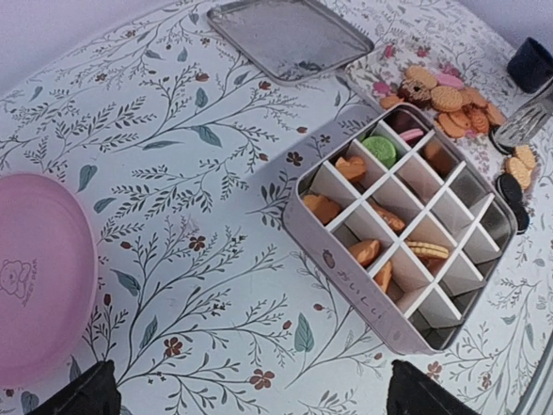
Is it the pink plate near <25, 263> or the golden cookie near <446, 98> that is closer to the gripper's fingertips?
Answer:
The pink plate.
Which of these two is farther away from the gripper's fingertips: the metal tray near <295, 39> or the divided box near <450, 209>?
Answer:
The metal tray.
